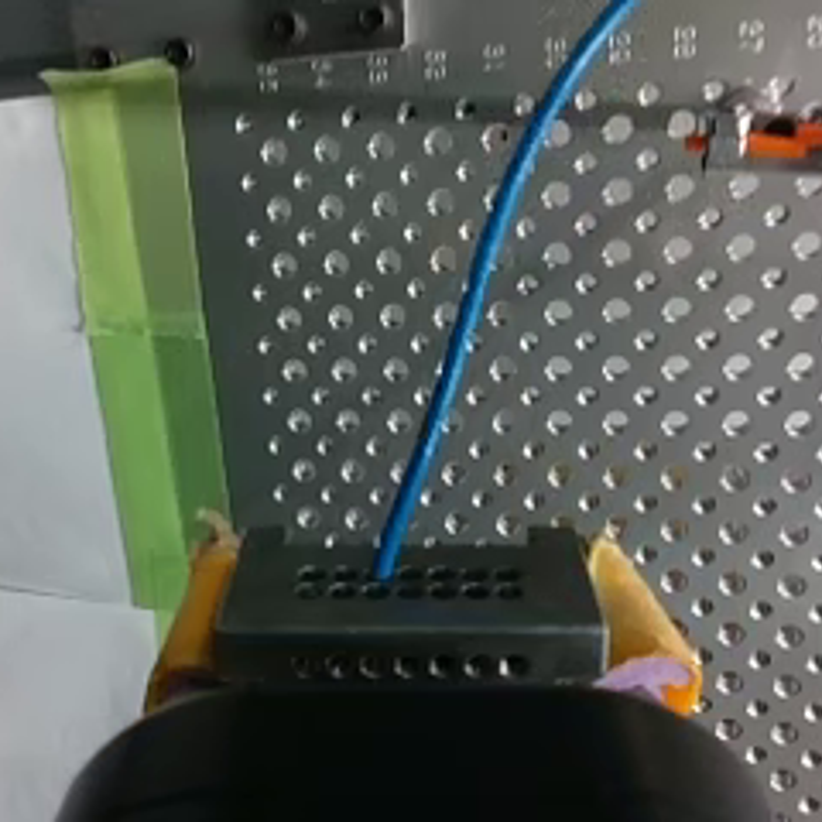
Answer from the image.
Suppose the left side of the image were blacked out. Would the green tape be hidden?
A: no
B: yes

B

If you spun the picture half a turn, which of the dark connector or the green tape would sit higher in the frame?
A: the dark connector
B: the green tape

A

Taking image rows numbered from the bottom, is the row of the green tape minus the row of the dark connector negative or positive?
A: positive
B: negative

A

If the camera fired its flash, would the dark connector catch more of that light than the green tape?
A: yes
B: no

A

Could the gripper sweep through the whole right half of the photo and hit the green tape?
A: yes
B: no

B

Suppose a depth-based mist overlay is applied to the picture. Which of the dark connector or the green tape would be hidden more by the mist?
A: the green tape
B: the dark connector

A

